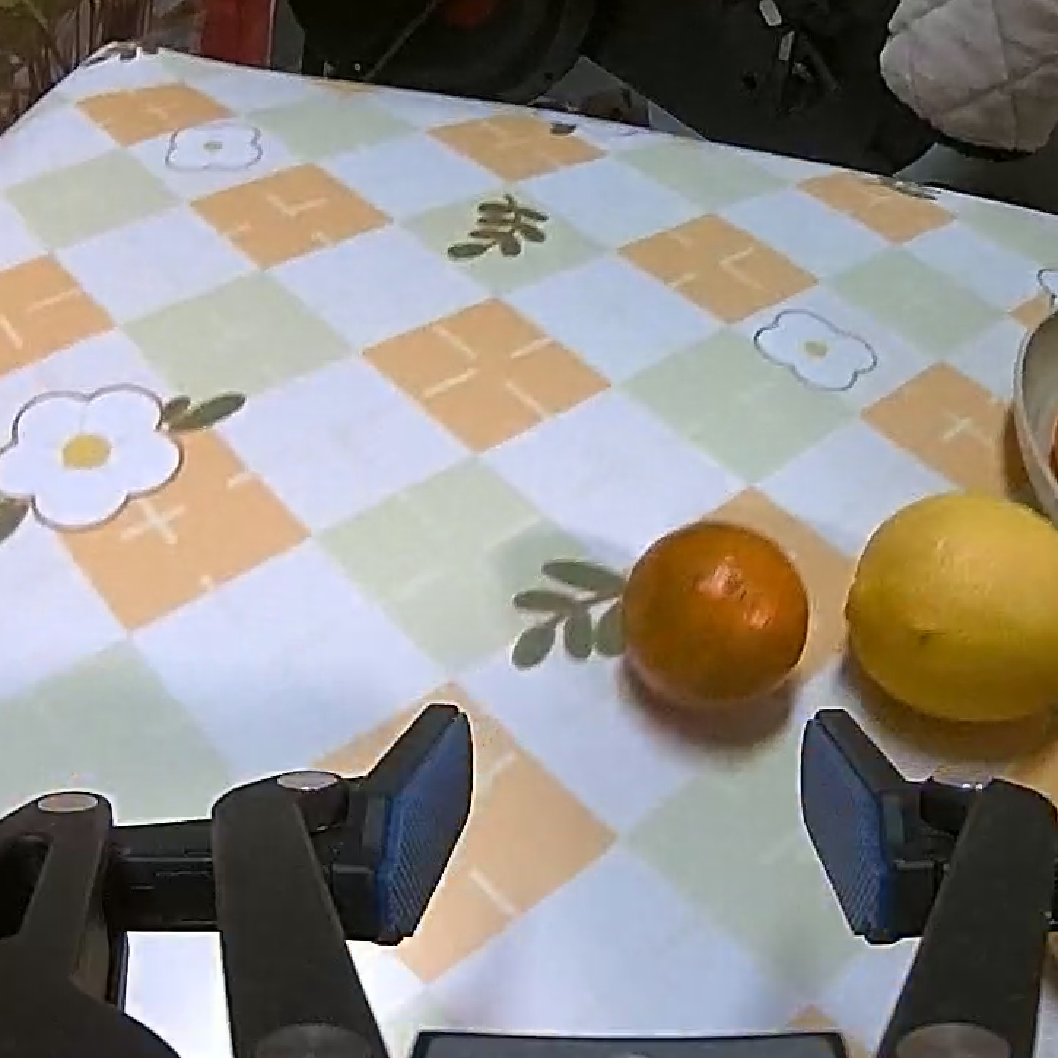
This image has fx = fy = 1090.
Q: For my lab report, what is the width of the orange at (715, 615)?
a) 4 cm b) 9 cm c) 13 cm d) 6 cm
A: a
